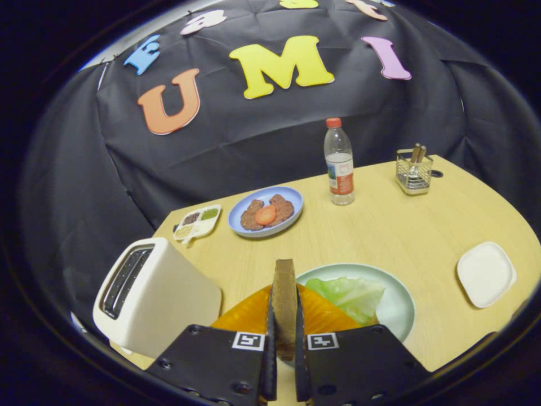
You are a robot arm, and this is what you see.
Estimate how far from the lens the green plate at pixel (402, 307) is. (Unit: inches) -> 6.0 inches
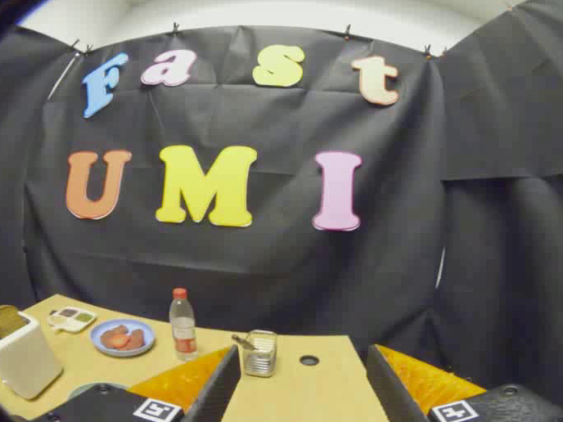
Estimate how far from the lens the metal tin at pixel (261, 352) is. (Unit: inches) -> 19.4 inches
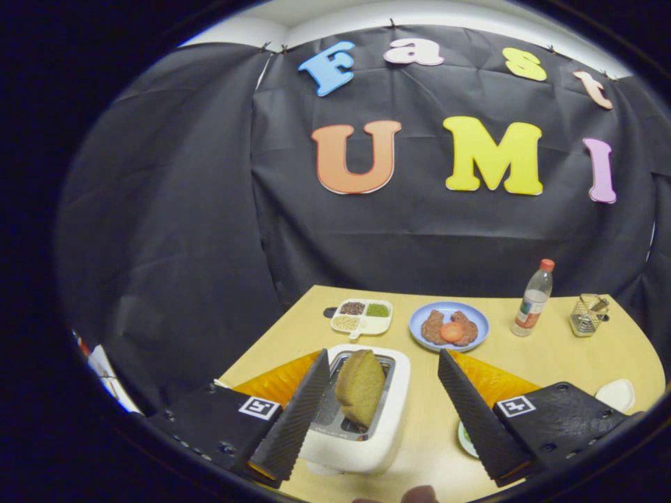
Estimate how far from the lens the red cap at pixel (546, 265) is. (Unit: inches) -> 12.7 inches
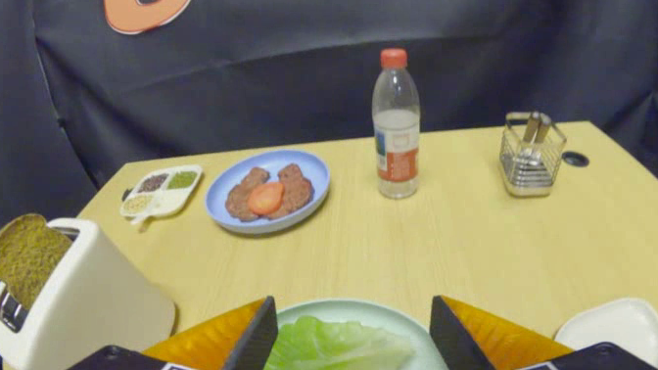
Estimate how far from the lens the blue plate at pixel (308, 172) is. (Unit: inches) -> 21.4 inches
